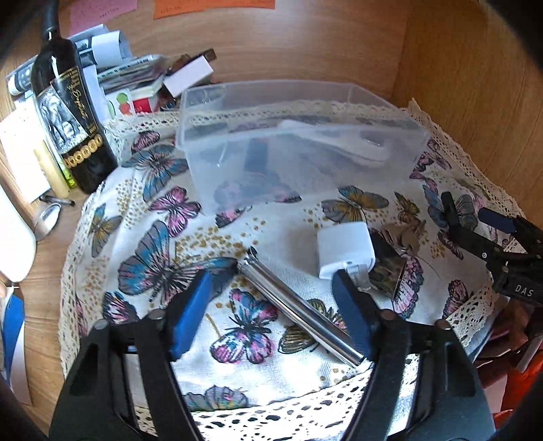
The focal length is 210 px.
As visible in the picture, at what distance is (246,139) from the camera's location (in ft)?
0.409

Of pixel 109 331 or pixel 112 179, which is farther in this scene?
pixel 112 179

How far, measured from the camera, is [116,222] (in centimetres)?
16.0

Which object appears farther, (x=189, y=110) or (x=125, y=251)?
(x=189, y=110)

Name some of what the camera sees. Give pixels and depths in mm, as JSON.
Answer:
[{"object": "shiny metal tube", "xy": [299, 309], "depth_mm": 116}]

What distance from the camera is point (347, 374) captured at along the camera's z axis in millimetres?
96

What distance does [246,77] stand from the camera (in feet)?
1.047

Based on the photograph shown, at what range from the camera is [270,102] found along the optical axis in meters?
0.288

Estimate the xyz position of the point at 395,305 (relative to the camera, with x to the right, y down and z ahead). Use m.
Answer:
(0.093, 0.065, 0.126)

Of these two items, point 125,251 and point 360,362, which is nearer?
point 360,362

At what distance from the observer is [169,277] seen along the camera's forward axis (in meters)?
0.134

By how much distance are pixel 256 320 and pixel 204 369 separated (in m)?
0.047

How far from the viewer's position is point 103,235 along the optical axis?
149mm

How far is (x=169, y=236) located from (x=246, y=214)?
0.068 m

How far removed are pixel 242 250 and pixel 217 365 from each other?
0.085m

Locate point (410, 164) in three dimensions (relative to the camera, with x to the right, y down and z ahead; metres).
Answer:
(0.171, -0.067, 0.207)

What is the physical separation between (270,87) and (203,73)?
0.104m

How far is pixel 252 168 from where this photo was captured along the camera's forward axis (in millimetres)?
148
